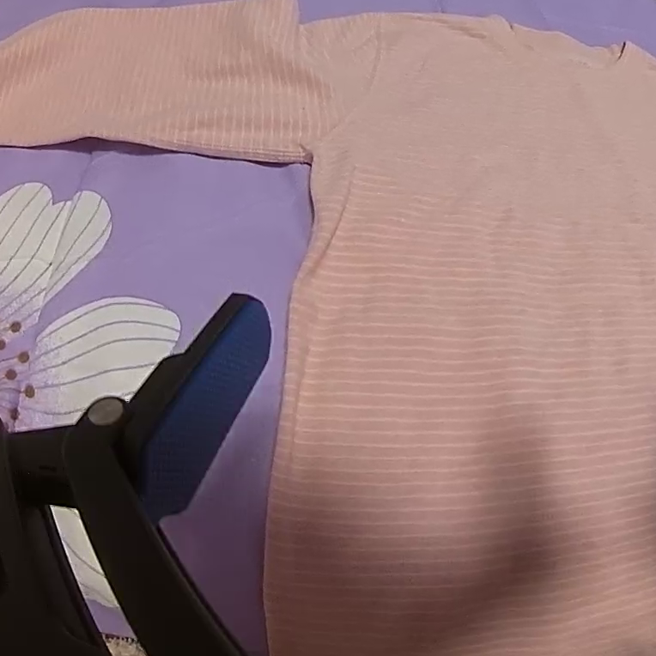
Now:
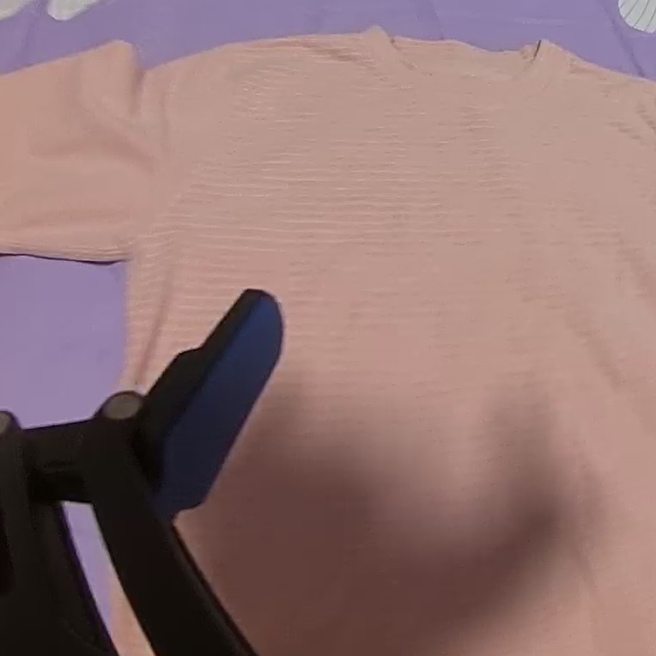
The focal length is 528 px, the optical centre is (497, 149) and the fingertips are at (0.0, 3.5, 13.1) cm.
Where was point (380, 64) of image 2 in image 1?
[503, 43]
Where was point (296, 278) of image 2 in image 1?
[452, 192]
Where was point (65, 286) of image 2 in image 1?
[233, 182]
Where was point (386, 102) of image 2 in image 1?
[512, 72]
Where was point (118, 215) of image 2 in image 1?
[294, 127]
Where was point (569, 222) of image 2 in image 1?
out of view
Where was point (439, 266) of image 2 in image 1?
[561, 195]
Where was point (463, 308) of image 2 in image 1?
[582, 227]
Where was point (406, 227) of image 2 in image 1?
[534, 164]
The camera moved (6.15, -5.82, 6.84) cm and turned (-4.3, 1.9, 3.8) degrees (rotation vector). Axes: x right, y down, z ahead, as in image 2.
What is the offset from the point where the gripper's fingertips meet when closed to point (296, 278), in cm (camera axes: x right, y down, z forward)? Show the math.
Same point in image 1: (452, 192)
Lens distortion: too large to triangulate
Depth by eye ≈ 22.6 cm
Right of the camera ≈ -9.2 cm
Down from the camera ≈ 6.0 cm
From the fingertips = (right, down, depth) - fingertips = (-9.2, 6.0, 22.6) - (0.0, 3.5, 13.1) = (-9.2, 2.5, 9.5) cm
Is that point where the fingertips would close? no
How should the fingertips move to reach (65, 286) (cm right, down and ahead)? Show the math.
Same point in image 1: (233, 182)
Lens distortion: too large to triangulate
Depth by eye ≈ 18.4 cm
Right of the camera ≈ -20.8 cm
Down from the camera ≈ 6.6 cm
From the fingertips = (right, down, depth) - fingertips = (-20.8, 6.6, 18.4) - (0.0, 3.5, 13.1) = (-20.8, 3.1, 5.3) cm
Is that point where the fingertips would close? no
